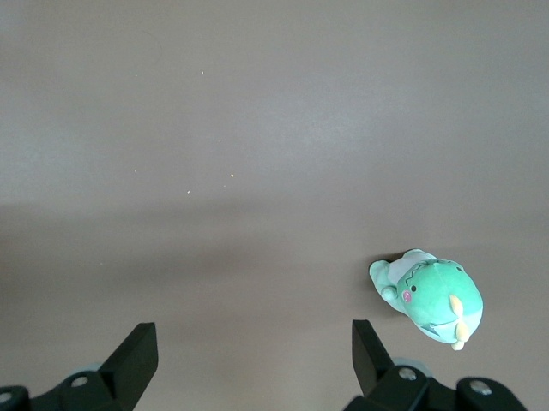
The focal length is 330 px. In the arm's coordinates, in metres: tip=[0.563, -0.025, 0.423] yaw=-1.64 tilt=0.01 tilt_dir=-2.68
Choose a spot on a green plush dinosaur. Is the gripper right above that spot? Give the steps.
Green plush dinosaur: pixel (430, 288)
Where the gripper would land: (267, 211)
Offset right in the image ≈ 0.215 m
Offset up in the image ≈ -0.085 m
Image right, in the arm's axes = (cos(yaw), sin(yaw)) = (cos(-1.64), sin(-1.64)) = (-0.069, -0.998)
Image up, in the arm's axes = (-sin(yaw), cos(yaw)) = (0.998, -0.069)
Move = offset right * image right + offset up * image up = 0.215 * (-0.069, -0.998) + (-0.085) * (0.998, -0.069) = (-0.100, -0.209) m
New position = tip + move = (0.563, -0.025) + (-0.100, -0.209) = (0.463, -0.234) m
Distance to move = sqrt((-0.100)^2 + (-0.209)^2) = 0.232 m
Lined up (within 0.02 m)? 0.232 >= 0.02, so no
